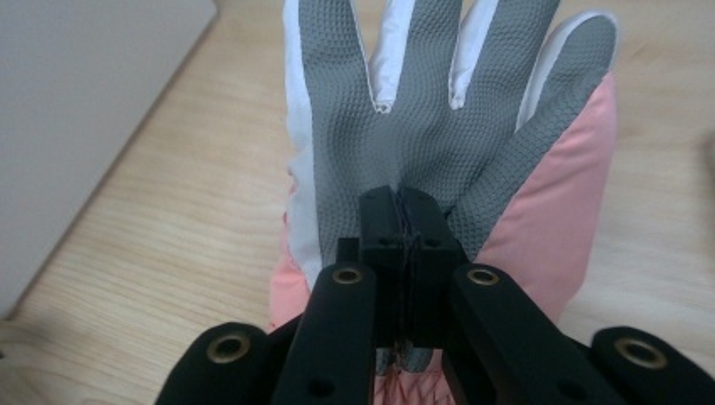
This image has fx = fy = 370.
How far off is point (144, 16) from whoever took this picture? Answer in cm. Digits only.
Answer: 25.7
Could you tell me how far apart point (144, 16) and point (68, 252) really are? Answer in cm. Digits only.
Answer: 16.9
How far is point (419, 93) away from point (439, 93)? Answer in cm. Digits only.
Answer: 0.7
